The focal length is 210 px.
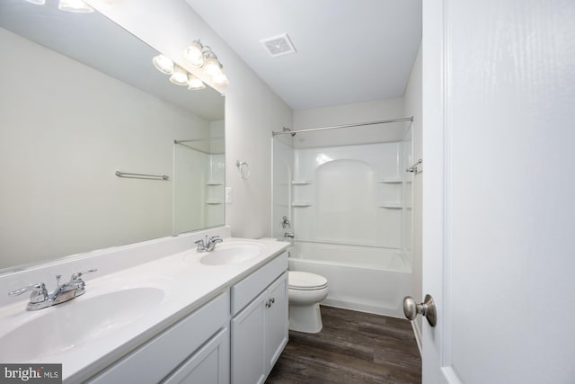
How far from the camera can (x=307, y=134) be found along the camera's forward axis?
10.9 ft

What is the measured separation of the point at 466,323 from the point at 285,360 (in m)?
1.64

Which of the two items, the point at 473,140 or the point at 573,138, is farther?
the point at 473,140

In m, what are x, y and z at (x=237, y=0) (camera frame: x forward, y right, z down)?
(1.44, -0.34, -1.29)

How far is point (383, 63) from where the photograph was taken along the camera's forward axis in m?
2.13

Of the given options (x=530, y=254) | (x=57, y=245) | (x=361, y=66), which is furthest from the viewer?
(x=361, y=66)

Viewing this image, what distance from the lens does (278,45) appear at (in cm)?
187

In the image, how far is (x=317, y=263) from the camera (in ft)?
8.03

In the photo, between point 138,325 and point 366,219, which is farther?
point 366,219

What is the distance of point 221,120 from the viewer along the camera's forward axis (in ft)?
5.81

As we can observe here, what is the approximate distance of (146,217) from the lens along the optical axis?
3.98ft

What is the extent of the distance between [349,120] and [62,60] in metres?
2.91

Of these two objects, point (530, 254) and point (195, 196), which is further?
point (195, 196)

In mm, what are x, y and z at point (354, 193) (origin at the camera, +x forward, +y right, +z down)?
(3174, 995, 27)

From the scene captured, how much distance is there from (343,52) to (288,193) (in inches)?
76.1

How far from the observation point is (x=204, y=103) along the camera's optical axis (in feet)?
5.36

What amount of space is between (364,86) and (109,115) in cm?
255

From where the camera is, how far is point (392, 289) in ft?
7.14

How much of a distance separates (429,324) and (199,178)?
5.09 feet

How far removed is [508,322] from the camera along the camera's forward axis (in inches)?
11.6

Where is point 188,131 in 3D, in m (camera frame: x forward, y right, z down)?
(1.51, -0.70, -0.43)

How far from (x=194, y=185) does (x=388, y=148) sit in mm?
2541

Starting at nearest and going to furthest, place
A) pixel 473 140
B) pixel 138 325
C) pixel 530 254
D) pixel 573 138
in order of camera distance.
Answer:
pixel 573 138 → pixel 530 254 → pixel 473 140 → pixel 138 325
